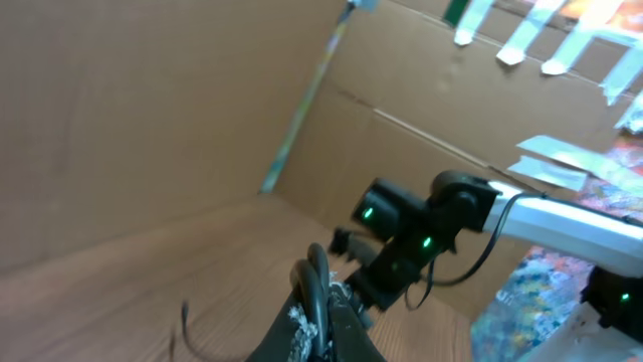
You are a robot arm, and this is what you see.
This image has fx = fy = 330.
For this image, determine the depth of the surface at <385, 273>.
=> It's roughly 44.3 cm from the lens.
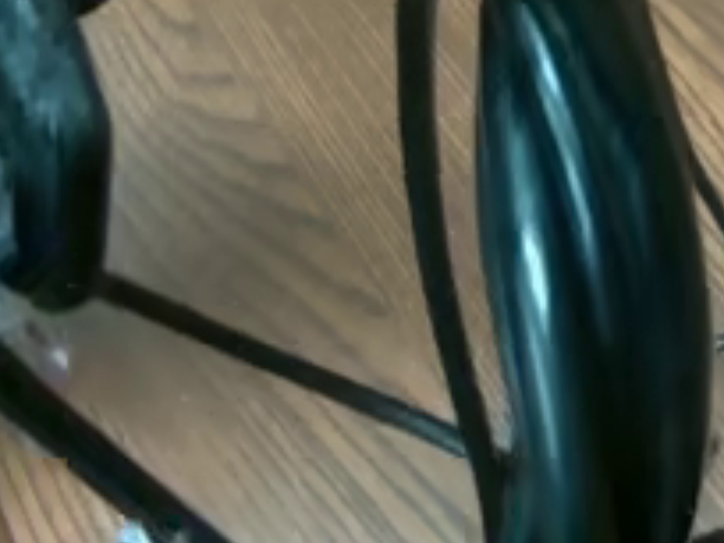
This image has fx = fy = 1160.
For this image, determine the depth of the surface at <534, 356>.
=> It's roughly 7.8 cm from the lens.
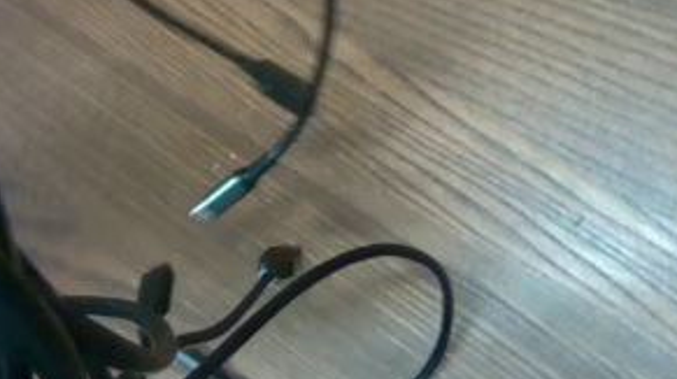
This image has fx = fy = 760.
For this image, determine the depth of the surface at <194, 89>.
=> It's roughly 42.3 cm from the lens.
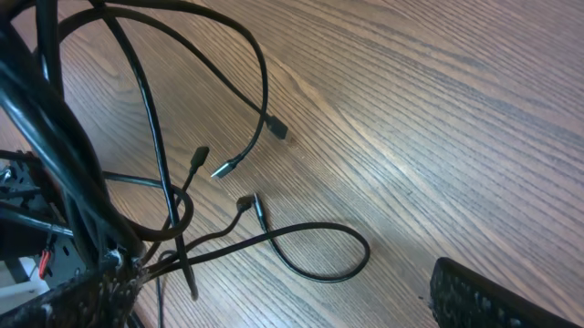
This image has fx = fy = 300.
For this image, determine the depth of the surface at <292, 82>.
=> It's roughly 35.0 cm from the lens.
